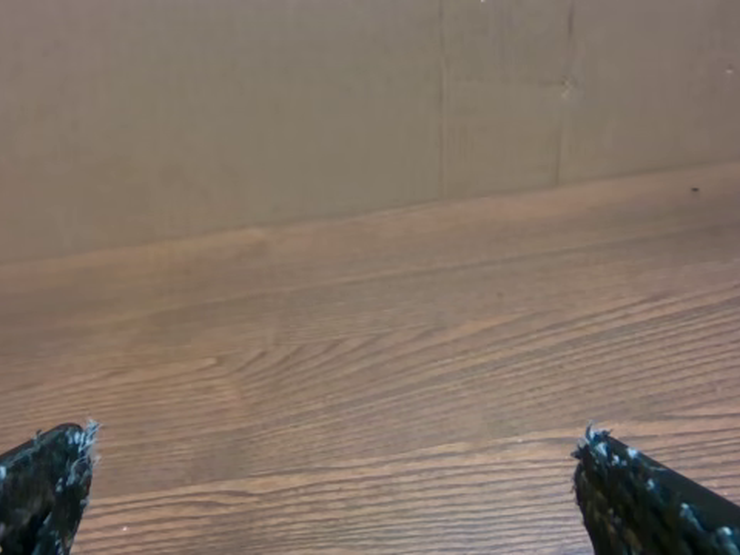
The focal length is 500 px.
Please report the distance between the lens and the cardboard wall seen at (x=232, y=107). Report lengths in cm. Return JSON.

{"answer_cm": 54.9}

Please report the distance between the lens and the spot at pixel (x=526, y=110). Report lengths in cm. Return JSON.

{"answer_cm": 59.7}

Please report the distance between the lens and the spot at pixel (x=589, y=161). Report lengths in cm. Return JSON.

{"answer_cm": 63.7}

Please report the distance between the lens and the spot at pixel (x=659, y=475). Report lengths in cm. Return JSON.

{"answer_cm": 7.7}

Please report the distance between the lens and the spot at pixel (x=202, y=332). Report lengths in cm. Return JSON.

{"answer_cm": 43.1}

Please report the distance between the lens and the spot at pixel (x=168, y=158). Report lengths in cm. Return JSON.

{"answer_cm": 56.6}

